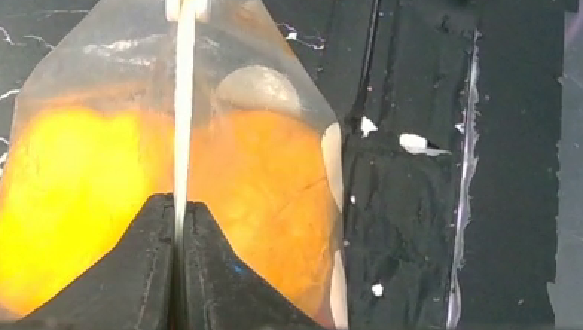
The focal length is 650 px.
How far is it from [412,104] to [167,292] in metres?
0.33

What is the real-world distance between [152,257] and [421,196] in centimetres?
30.3

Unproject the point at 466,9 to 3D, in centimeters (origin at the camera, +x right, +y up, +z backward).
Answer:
(11.2, 10.2, -43.7)

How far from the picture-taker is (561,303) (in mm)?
381

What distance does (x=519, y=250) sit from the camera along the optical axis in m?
0.39

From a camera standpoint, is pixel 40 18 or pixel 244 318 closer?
pixel 244 318

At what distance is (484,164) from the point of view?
400 mm

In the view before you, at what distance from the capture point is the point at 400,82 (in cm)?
41.3

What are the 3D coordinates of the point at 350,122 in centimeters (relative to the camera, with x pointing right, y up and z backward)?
(3.4, 2.6, -39.9)

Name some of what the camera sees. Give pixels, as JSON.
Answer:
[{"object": "zipper", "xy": [183, 92]}]

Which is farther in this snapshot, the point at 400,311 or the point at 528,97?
the point at 528,97

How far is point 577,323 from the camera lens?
0.38 m

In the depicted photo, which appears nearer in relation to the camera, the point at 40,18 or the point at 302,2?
the point at 40,18

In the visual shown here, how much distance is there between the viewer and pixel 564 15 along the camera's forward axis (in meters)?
0.44

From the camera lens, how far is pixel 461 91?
417 millimetres

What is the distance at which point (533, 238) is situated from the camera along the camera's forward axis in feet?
1.28

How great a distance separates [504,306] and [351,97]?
0.14 meters

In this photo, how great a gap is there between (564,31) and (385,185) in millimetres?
162
